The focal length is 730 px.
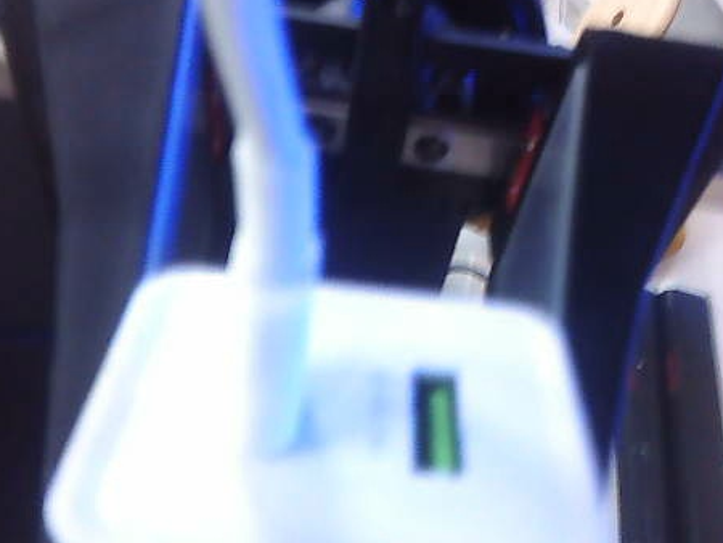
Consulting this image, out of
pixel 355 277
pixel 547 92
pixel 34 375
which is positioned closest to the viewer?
pixel 547 92

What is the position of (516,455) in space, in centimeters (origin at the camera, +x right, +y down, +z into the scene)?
(1.4, 1.6, 6.4)

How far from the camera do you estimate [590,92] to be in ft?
0.34

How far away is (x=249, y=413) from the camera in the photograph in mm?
63

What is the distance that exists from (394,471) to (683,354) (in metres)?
0.38

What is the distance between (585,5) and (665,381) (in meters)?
0.37

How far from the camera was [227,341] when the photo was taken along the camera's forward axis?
0.07 m

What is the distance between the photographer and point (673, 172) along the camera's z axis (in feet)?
0.33

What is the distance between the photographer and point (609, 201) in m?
0.10

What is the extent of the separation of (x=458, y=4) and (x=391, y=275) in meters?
0.06

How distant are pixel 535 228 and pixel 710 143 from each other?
0.097 ft

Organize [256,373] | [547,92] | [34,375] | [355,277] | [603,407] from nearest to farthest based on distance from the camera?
[256,373], [603,407], [547,92], [355,277], [34,375]

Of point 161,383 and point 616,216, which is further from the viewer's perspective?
point 616,216

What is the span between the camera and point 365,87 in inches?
4.97

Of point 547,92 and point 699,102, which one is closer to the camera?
point 699,102

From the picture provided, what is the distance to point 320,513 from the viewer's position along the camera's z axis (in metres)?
0.06

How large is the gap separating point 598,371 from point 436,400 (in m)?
0.03

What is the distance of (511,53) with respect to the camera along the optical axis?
0.413 ft

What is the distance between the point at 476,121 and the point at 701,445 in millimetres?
303

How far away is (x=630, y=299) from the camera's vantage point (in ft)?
0.31

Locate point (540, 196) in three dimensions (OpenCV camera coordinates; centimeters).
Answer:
(2.7, -1.1, 10.7)

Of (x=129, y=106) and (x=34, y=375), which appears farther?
(x=34, y=375)

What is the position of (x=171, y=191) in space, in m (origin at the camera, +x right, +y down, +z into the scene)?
(-0.024, -0.010, 0.095)
